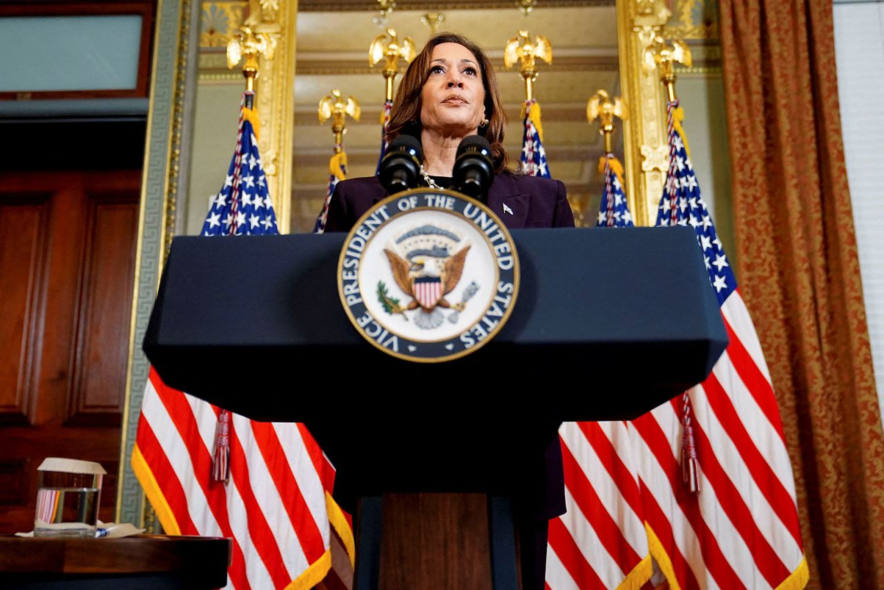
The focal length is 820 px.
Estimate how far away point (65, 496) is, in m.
1.50
